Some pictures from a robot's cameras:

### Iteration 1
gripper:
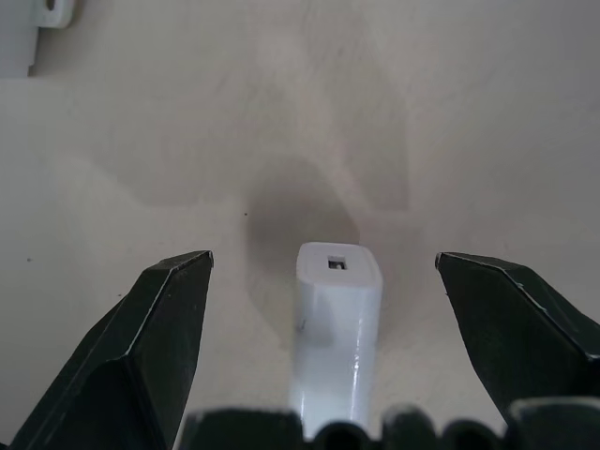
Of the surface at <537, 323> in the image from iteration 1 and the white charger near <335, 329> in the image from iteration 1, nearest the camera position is the surface at <537, 323> in the image from iteration 1.

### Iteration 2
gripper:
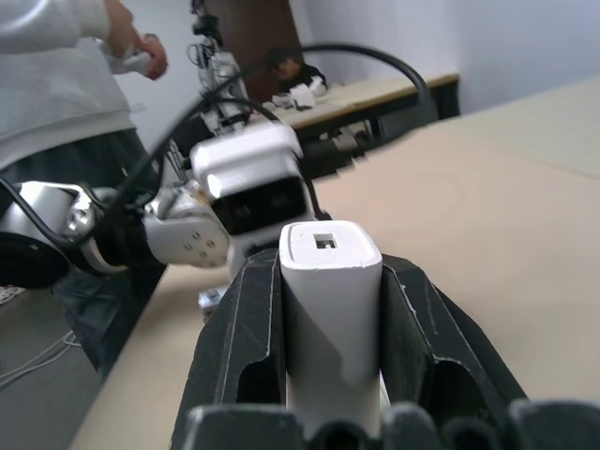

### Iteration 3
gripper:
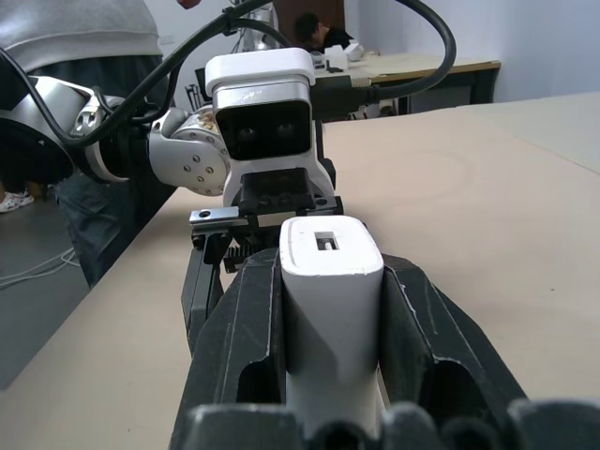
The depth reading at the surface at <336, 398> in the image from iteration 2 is 8.2 cm.
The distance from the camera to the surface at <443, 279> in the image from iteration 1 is 10.0 cm.
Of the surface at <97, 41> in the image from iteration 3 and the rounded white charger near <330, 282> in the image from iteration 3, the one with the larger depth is the surface at <97, 41> in the image from iteration 3.
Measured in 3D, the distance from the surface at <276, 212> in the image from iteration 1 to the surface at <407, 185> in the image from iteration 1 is 4.3 cm.
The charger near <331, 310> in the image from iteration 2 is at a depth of 7.5 cm.
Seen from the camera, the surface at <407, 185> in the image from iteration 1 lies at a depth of 11.9 cm.
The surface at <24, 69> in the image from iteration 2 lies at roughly 67.0 cm from the camera.
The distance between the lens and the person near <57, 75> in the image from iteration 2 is 70.9 cm.
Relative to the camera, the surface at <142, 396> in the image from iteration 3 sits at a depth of 16.4 cm.
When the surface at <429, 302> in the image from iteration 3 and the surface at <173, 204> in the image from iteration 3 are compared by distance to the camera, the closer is the surface at <429, 302> in the image from iteration 3.
